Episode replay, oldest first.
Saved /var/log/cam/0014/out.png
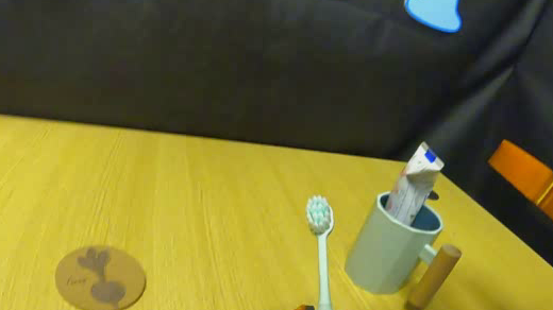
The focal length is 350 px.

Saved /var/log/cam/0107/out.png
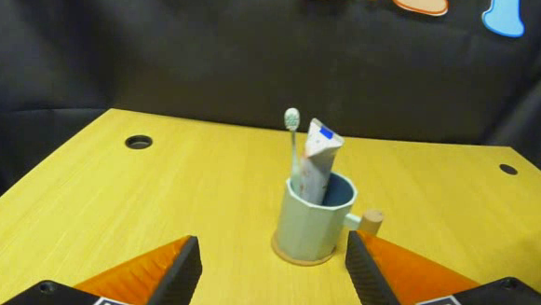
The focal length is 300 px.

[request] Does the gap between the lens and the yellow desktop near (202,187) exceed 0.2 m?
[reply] yes
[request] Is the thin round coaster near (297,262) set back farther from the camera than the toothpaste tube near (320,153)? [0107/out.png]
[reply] yes
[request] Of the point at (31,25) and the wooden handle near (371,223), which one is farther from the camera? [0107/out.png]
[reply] the point at (31,25)
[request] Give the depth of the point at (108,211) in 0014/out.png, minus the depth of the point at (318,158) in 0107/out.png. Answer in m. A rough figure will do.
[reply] 0.07 m
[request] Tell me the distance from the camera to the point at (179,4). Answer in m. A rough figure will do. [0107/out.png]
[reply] 0.48 m
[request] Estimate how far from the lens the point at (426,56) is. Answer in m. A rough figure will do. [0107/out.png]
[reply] 0.55 m
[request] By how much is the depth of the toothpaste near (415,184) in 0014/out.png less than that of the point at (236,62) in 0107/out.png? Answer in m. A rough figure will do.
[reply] 0.26 m
